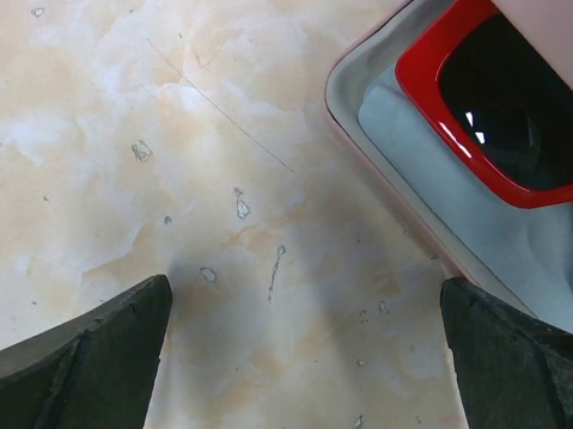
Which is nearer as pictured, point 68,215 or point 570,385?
point 570,385

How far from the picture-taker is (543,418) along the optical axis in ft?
0.272

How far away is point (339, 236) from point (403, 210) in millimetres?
23

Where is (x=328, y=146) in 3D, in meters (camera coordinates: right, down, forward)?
(0.014, -0.023, 0.156)

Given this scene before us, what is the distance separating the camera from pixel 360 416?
0.148 metres

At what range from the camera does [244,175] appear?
0.157 meters

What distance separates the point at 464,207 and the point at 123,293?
0.357 feet

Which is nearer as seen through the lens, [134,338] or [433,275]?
[134,338]

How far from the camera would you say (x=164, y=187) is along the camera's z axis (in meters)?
0.158

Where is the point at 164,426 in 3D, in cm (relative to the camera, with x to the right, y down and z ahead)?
(-4.0, 6.9, 15.1)

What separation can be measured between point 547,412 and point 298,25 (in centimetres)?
13.5

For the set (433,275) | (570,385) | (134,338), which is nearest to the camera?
(570,385)

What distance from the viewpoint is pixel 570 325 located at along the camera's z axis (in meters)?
0.146

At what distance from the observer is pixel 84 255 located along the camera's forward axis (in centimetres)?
15.7

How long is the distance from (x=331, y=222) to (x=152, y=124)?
0.226 ft

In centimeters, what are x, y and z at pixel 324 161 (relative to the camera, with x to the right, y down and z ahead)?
(1.3, -1.7, 15.5)

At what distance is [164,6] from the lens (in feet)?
0.537

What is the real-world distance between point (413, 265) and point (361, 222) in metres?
0.022

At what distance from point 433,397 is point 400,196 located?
0.066 m

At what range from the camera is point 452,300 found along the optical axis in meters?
0.136

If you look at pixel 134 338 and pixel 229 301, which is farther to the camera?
pixel 229 301

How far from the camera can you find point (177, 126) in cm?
15.9

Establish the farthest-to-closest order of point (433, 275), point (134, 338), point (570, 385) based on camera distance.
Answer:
point (433, 275), point (134, 338), point (570, 385)
